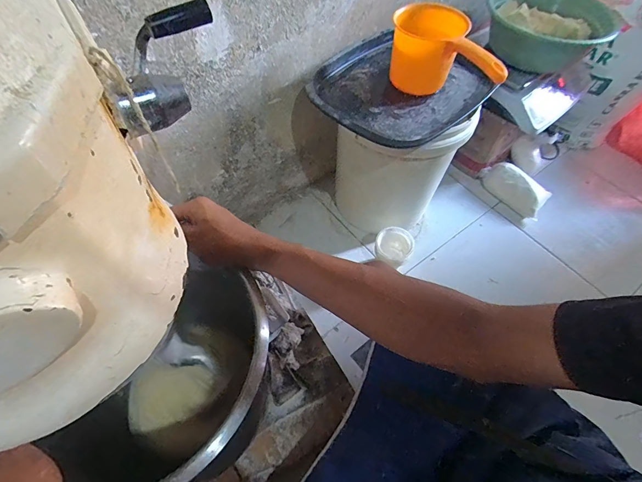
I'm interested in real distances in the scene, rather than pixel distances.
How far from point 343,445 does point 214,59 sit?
26.08 inches

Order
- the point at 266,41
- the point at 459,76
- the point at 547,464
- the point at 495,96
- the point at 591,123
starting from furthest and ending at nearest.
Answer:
the point at 591,123, the point at 495,96, the point at 459,76, the point at 266,41, the point at 547,464

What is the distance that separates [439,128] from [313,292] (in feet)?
1.494

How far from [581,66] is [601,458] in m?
1.114

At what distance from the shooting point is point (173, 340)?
1.158ft

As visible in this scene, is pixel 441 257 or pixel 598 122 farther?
pixel 598 122

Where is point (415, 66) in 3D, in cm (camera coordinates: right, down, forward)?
(18.6, -34.5, 69.1)

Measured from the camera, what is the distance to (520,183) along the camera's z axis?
104.5 cm

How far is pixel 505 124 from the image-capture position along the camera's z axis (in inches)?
38.11

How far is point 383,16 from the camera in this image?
0.778 metres

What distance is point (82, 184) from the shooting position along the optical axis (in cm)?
15.0

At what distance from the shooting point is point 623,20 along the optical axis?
110.2 centimetres

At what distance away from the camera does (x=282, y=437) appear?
64.1 cm

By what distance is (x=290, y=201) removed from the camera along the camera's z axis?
0.997m

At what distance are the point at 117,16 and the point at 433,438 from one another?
718 mm

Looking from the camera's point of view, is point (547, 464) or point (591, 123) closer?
point (547, 464)

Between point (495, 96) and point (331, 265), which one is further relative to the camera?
point (495, 96)

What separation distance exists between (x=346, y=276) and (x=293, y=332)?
0.211 m

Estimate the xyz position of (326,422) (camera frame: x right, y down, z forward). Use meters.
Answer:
(0.010, 0.343, 0.663)

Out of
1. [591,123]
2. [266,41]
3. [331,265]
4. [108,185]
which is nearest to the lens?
[108,185]

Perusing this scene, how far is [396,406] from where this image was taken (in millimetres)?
522

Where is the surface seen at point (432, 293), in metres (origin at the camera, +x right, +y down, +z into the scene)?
(0.110, 0.052, 0.345)

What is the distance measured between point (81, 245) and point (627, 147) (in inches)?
64.38
